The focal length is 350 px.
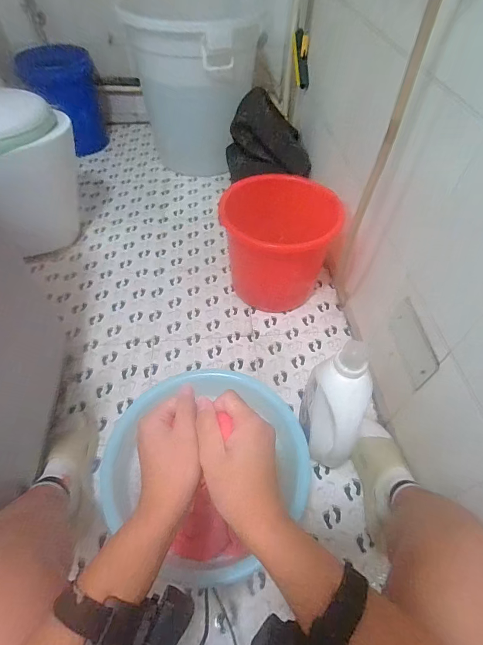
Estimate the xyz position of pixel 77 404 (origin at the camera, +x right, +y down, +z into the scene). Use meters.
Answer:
(-0.425, 0.210, 0.911)

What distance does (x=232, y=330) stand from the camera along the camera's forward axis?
1.063 m

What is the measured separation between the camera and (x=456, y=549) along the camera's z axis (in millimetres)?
315

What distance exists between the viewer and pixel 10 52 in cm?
151.1

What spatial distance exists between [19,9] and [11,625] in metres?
2.034

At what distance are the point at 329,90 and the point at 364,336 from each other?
865 millimetres

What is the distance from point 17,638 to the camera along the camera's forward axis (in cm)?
27.2

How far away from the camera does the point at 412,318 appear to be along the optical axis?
2.400ft

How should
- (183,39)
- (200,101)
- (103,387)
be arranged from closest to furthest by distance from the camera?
(103,387) → (183,39) → (200,101)

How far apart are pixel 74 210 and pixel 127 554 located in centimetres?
121.6

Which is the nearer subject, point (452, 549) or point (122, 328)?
point (452, 549)

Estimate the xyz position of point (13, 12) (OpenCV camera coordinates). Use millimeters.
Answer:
(-923, -1255, 1439)

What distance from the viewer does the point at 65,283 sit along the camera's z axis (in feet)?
3.903

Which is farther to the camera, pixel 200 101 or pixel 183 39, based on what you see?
pixel 200 101

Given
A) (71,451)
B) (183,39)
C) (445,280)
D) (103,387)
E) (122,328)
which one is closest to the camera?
(445,280)

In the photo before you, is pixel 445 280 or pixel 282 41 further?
pixel 282 41

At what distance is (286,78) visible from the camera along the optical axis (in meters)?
1.505

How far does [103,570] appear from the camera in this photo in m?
0.283

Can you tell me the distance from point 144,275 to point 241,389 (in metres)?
0.674

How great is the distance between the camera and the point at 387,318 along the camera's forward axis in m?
0.837

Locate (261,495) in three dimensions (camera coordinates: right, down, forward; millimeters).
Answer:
(17, 151, 307)

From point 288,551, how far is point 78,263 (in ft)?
3.923

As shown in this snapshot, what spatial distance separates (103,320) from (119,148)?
3.302 ft
